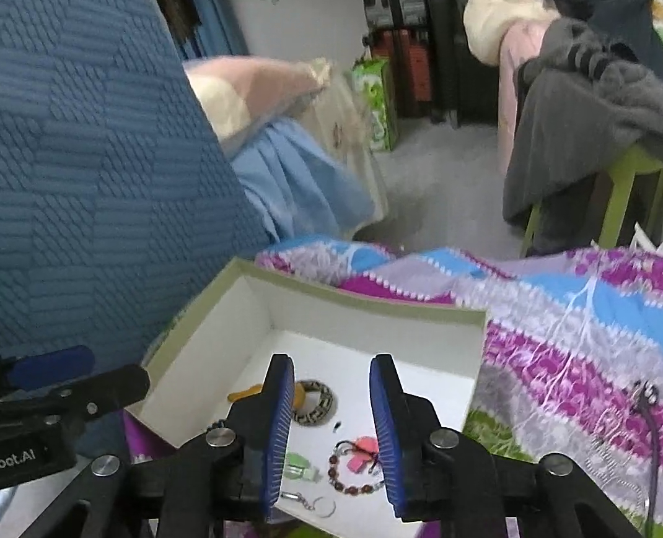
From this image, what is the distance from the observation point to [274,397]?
9.5cm

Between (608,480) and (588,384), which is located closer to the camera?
(608,480)

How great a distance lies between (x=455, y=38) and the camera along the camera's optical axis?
117.2 cm

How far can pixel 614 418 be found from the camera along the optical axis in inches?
10.13

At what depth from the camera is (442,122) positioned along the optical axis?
1.53 m

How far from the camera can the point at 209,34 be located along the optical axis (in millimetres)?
1939

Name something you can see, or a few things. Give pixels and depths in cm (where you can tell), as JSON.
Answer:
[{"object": "large blue textured cushion", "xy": [20, 152], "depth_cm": 20.6}, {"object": "patterned bangle", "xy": [321, 403]}, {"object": "dark necklace", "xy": [649, 434]}, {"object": "brown bead bracelet", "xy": [358, 471]}]

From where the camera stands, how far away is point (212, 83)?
42.9 centimetres

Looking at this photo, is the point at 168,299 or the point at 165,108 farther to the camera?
the point at 168,299

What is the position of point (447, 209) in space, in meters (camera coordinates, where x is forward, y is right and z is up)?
(1.140, 0.360, 0.185)

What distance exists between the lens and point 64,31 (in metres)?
0.21

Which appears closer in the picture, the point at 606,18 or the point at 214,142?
the point at 214,142

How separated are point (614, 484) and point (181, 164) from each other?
0.50 metres

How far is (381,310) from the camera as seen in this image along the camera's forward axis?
29.1 centimetres

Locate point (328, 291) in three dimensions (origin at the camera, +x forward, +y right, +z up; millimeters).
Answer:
(306, -2, -18)

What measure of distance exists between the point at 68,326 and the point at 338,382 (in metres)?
0.25

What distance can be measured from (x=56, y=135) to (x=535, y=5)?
107.7cm

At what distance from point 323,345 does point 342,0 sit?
2.05 metres
